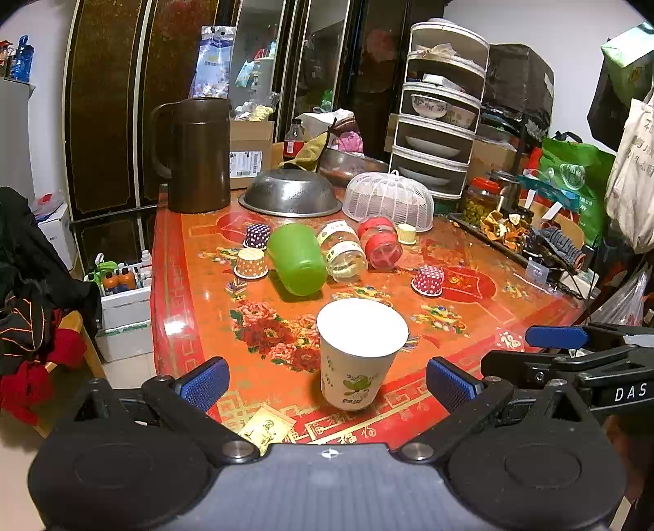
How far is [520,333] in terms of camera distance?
381 millimetres

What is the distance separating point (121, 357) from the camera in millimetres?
1053

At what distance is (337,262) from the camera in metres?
0.406

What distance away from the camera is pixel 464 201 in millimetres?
810

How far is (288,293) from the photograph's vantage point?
39.7cm

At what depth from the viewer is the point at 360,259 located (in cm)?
41.7

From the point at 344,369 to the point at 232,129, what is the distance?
70.7cm

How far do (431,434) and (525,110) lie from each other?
1.295m

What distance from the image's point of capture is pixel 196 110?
504 millimetres

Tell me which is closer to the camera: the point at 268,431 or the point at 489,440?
the point at 489,440

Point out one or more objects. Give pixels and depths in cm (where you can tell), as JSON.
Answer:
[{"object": "green plastic cup", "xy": [297, 258], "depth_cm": 36.3}, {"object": "red jar", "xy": [379, 243], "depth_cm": 44.9}, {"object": "steel colander", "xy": [291, 193], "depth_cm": 64.2}, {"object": "mesh food cover", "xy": [388, 200]}, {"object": "brown jug", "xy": [200, 155], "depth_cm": 55.9}, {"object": "clear jar", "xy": [343, 251]}]

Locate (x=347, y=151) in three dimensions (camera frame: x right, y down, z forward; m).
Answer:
(0.059, -0.410, 0.845)

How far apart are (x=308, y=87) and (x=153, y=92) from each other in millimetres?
694

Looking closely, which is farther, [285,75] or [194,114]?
[285,75]

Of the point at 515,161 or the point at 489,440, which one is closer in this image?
the point at 489,440

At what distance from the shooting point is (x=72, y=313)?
28.26 inches

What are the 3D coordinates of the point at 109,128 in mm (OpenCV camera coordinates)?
(-830, -612, 812)

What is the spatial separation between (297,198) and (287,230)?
281mm
